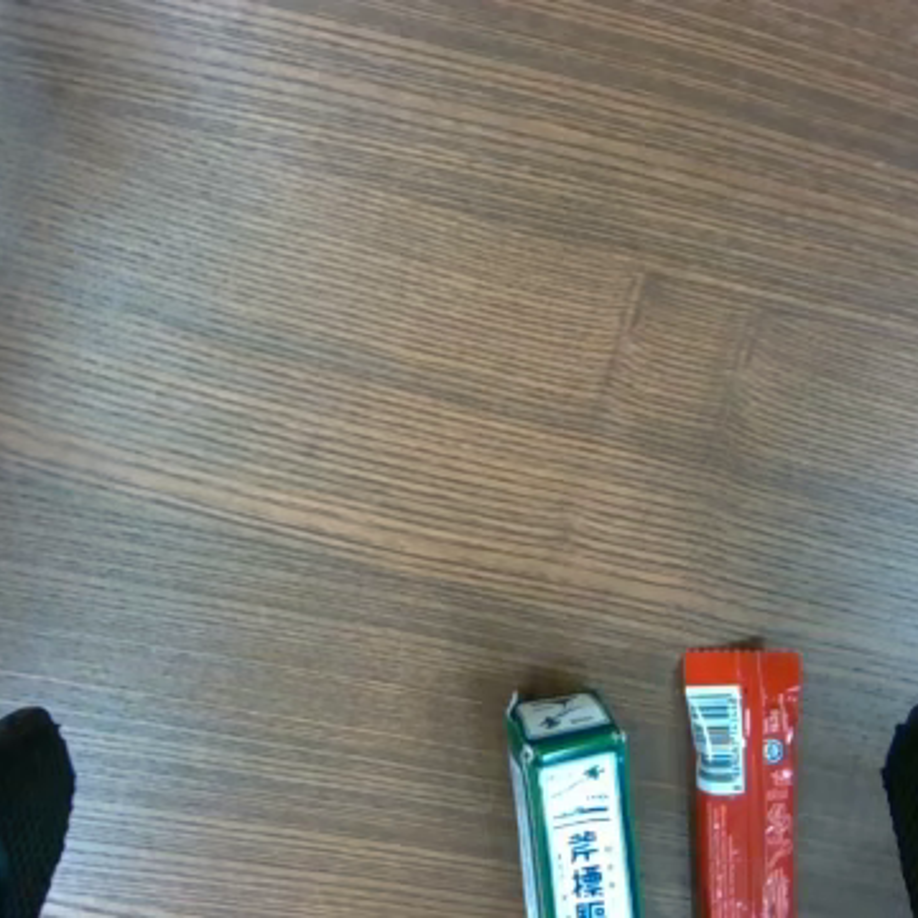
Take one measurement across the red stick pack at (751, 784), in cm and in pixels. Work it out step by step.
Real size: about 3.0 cm
Edge pixels: (697, 784), (794, 784)
Apparent size = 794 - 697 = 97 px
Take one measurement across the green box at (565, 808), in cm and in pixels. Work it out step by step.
Real size: about 3.0 cm
Edge pixels: (518, 814), (627, 802)
Apparent size = sqrt((627 - 518)^2 + (814 - 802)^2) = 110 px
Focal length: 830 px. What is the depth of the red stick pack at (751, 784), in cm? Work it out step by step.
Distance from the camera = focal length * real size / apparent size = 830 * 3.0 / 97 = 25.7 cm
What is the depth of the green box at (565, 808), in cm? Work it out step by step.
Distance from the camera = focal length * real size / apparent size = 830 * 3.0 / 110 = 22.6 cm
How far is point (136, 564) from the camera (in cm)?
23.1
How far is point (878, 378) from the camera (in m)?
0.25
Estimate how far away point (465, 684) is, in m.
0.24
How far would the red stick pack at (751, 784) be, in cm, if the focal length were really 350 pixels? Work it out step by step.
Distance from the camera = focal length * real size / apparent size = 350 * 3.0 / 97 = 10.8 cm
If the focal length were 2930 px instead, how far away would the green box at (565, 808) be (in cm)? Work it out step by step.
Distance from the camera = focal length * real size / apparent size = 2930 * 3.0 / 110 = 79.9 cm
